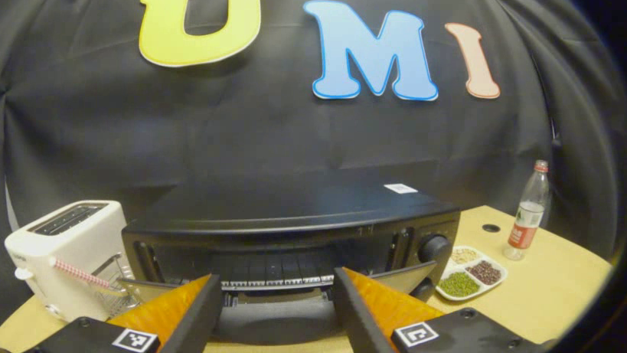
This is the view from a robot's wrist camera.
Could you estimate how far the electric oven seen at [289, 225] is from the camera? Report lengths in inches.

7.8 in

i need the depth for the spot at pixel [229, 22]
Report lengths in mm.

439 mm

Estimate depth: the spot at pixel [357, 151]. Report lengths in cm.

55.8 cm

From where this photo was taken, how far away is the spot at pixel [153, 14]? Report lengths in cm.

38.6 cm

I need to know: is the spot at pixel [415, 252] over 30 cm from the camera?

no

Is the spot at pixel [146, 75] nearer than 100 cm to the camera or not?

yes

